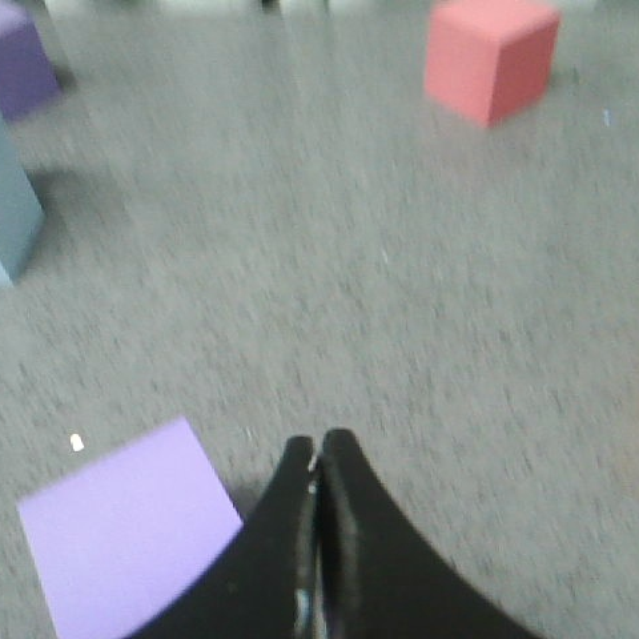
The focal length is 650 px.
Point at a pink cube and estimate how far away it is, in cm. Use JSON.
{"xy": [490, 47], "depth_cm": 41.9}
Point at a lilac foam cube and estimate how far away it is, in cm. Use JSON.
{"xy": [127, 531], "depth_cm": 21.0}
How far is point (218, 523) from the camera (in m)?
0.211
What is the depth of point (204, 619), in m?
0.065
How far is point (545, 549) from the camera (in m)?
0.260
